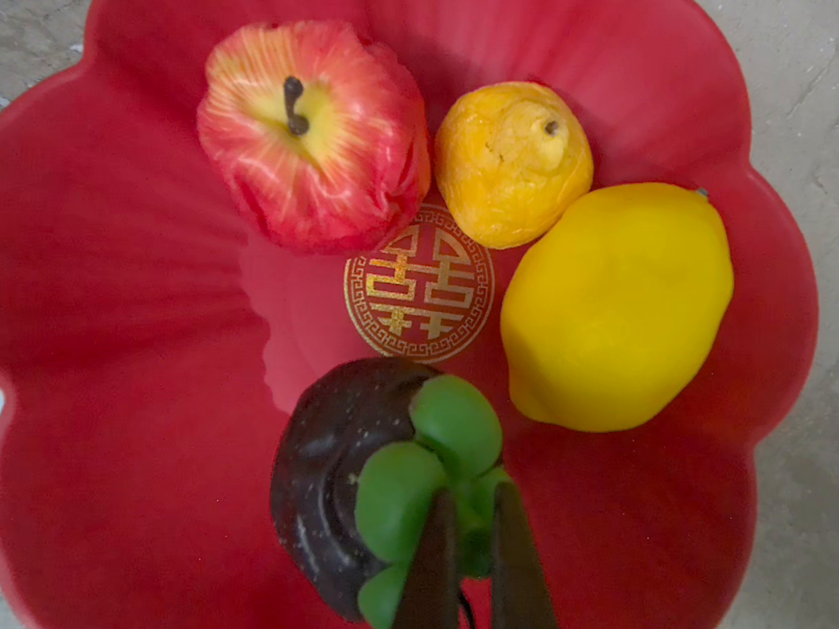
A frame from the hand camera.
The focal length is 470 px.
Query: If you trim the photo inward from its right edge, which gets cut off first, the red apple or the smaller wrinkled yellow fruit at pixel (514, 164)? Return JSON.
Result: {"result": "the smaller wrinkled yellow fruit"}
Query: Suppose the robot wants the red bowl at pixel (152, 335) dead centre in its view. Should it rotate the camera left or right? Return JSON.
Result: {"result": "left"}
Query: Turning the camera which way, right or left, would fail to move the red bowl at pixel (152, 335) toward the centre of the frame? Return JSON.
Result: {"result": "right"}
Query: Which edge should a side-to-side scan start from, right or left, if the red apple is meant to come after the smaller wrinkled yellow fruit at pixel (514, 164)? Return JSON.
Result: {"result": "right"}
